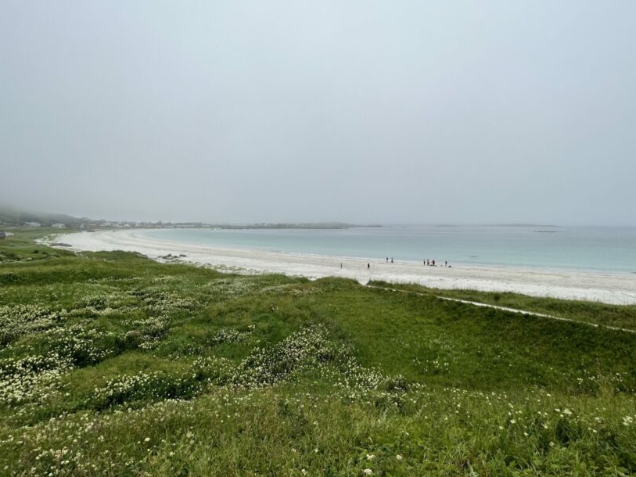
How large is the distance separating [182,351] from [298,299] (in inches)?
475

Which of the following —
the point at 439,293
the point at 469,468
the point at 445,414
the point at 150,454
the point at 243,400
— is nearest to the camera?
the point at 469,468

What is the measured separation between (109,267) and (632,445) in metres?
51.2

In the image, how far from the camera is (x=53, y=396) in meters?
12.5

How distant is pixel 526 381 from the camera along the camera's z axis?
14.9 meters

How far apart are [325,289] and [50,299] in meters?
23.1

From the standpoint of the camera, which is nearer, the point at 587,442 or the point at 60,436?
the point at 587,442

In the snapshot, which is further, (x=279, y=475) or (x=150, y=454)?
(x=150, y=454)

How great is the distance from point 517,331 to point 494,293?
1339 centimetres

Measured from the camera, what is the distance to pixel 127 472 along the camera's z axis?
5.84m

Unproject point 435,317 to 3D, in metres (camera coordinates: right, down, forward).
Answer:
(9.55, 6.37, 23.85)

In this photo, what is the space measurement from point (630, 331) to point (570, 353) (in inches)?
183

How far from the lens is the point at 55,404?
11.8m

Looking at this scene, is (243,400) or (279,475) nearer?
(279,475)

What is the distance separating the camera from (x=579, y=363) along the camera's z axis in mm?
15892

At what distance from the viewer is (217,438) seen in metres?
7.19

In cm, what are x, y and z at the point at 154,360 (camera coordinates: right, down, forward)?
(-820, 627, 1639)

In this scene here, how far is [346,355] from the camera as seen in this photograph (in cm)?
1801

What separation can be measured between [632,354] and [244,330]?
22.8m

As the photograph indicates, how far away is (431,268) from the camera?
69202mm

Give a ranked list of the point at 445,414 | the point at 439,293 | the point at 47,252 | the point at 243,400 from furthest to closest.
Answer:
1. the point at 47,252
2. the point at 439,293
3. the point at 243,400
4. the point at 445,414

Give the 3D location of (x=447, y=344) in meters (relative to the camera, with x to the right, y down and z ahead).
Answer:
(8.40, 6.86, 19.11)

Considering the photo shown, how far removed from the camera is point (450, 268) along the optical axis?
68922 millimetres
